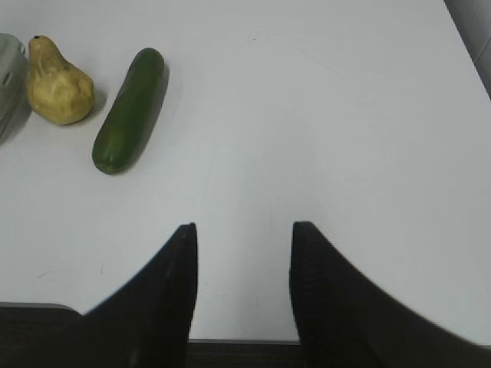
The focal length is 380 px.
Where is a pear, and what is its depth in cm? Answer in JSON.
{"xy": [57, 83], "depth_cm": 39.0}
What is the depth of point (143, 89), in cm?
41.9
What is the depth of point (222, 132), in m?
0.430
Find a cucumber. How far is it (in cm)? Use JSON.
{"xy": [128, 110], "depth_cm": 39.5}
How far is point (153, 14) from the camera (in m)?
0.556
